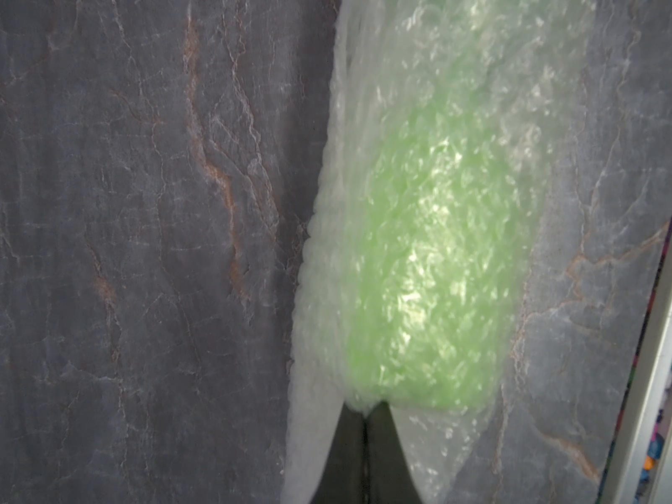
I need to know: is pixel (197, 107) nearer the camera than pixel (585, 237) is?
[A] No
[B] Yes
A
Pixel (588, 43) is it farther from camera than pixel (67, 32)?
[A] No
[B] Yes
A
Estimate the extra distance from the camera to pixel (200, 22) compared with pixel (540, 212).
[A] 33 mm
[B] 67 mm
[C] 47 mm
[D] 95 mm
A
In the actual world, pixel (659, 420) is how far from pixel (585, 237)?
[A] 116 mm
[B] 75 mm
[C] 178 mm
A
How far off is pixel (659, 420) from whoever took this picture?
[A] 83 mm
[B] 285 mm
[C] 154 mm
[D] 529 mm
C
